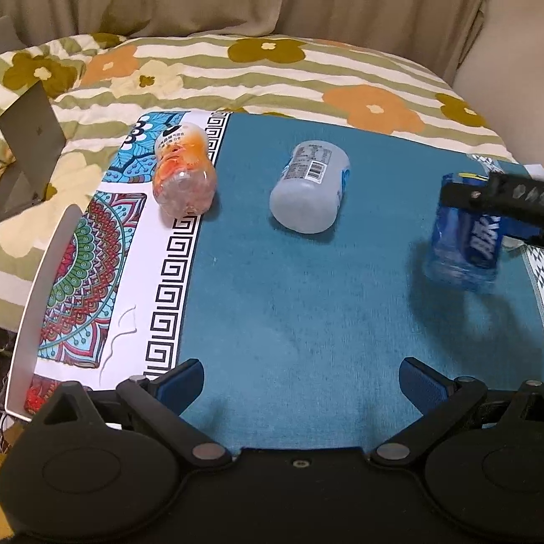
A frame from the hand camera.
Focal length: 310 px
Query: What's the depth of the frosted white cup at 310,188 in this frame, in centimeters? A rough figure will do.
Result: It's about 24 centimeters away.
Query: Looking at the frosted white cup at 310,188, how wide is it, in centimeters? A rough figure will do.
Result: Approximately 6 centimeters.
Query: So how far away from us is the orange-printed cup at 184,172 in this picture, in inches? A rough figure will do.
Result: Around 9 inches.
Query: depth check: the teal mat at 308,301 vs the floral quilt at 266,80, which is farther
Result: Farther: the floral quilt
